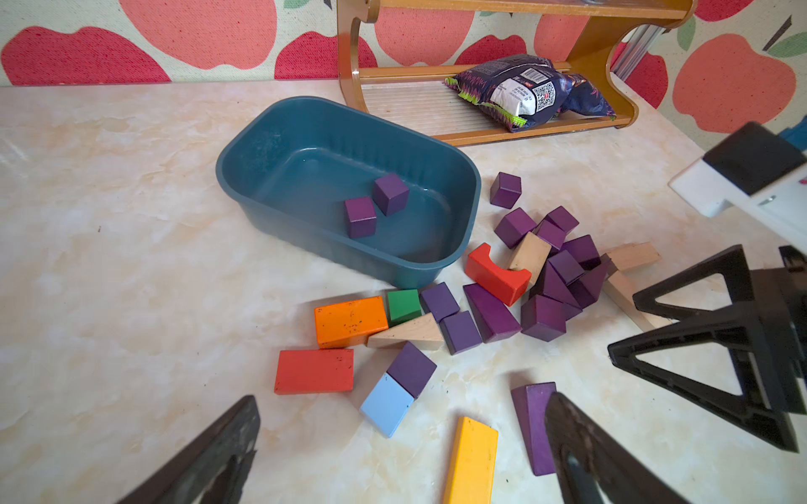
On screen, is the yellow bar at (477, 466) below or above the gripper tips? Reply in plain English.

In the image, the yellow bar at (477, 466) is below the gripper tips.

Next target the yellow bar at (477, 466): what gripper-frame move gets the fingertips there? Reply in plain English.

58mm to the right, 142mm down and 55mm forward to get there.

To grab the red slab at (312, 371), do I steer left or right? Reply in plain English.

left

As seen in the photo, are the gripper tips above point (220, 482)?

Yes.

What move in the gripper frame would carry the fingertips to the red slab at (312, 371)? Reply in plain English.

The fingertips will meet the red slab at (312, 371) after a gripper-frame move of 69mm to the left, 97mm down and 96mm forward.

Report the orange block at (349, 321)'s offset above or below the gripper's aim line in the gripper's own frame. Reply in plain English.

The gripper's vertical error to the orange block at (349, 321), expressed in its own frame, is 70mm down.

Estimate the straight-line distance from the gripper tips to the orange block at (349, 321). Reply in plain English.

About 147mm from the orange block at (349, 321).

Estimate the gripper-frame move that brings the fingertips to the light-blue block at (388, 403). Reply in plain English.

In the gripper's own frame, the offset from the fingertips to the light-blue block at (388, 403) is 8mm to the left, 103mm down and 75mm forward.

